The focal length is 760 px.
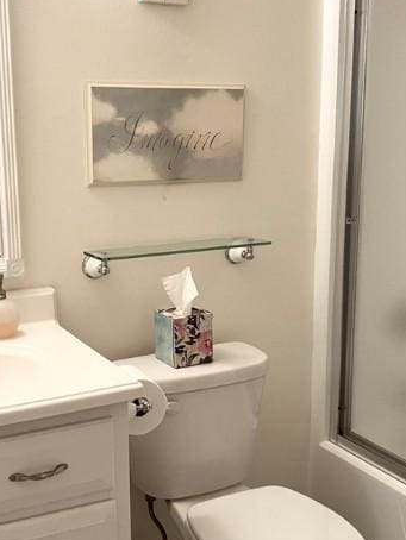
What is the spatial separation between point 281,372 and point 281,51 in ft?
3.05

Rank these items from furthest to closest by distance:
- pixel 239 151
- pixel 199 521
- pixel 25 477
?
pixel 239 151, pixel 199 521, pixel 25 477

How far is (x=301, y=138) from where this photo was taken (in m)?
2.22

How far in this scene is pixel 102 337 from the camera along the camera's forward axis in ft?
6.51

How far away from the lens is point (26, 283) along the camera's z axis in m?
1.86

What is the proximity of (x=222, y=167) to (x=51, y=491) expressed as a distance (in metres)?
1.02

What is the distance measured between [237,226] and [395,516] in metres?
0.89

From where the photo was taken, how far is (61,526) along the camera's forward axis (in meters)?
1.42

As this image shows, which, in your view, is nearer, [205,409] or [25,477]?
[25,477]

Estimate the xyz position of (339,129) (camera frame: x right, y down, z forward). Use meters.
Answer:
(0.39, -0.40, 2.20)

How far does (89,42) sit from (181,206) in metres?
0.48

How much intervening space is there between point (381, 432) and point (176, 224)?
870 mm

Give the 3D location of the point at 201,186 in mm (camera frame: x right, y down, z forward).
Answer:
(-4, -227, 2063)

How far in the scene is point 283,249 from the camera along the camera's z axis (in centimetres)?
224

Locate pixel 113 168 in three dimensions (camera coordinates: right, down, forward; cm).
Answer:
(-23, -26, 191)

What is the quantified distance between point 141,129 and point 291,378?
0.90 meters

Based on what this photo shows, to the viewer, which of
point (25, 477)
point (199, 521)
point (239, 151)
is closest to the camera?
point (25, 477)

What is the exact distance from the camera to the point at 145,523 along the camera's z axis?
2.09 metres

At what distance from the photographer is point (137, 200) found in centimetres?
197

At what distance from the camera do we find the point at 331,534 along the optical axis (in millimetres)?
1680

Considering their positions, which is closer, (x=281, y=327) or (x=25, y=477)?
(x=25, y=477)

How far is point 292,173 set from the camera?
2.21 meters

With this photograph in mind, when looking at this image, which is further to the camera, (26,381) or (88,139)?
(88,139)
